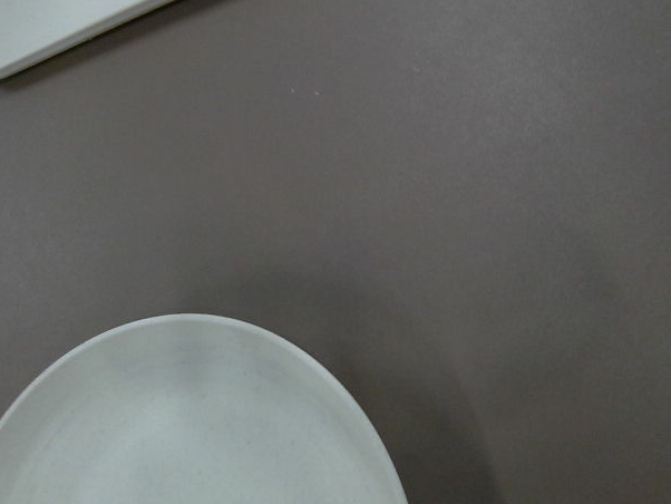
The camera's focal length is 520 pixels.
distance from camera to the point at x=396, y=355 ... 219 mm
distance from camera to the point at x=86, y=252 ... 286 mm
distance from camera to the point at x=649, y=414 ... 186 mm
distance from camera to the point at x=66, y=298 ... 280 mm
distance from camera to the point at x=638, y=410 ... 187 mm
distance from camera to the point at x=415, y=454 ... 204 mm
